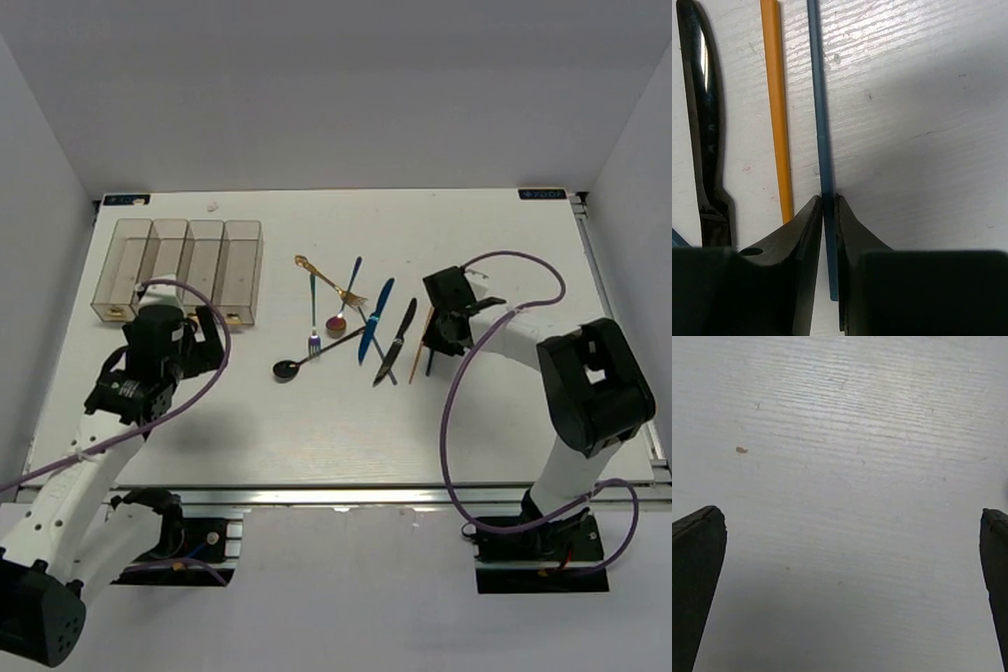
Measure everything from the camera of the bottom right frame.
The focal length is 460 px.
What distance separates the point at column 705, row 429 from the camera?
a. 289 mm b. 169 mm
a

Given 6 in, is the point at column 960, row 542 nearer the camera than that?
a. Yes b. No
b

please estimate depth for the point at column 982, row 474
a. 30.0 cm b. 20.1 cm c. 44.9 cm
a

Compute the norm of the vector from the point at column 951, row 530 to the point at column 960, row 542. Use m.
0.010 m

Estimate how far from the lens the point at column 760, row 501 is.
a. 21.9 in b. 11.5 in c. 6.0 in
b

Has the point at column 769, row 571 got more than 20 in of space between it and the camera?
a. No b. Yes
a

